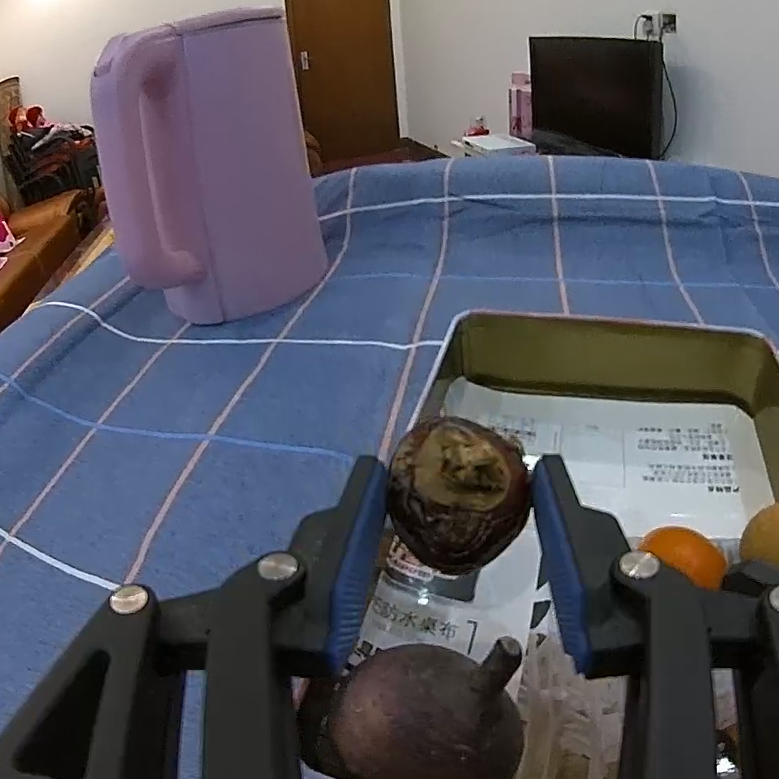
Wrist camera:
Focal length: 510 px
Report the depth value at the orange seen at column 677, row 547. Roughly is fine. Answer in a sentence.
From the look of it, the orange seen at column 677, row 547 is 138 millimeters from the camera.
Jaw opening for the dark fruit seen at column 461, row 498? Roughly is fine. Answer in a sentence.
To fit around the dark fruit seen at column 461, row 498, the fingers should spread 37 millimeters.
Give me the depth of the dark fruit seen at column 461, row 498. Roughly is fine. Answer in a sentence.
Looking through the camera, the dark fruit seen at column 461, row 498 is about 111 millimeters away.
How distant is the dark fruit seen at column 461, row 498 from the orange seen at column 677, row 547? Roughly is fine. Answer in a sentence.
The segment joining the orange seen at column 677, row 547 and the dark fruit seen at column 461, row 498 has a length of 78 millimeters.
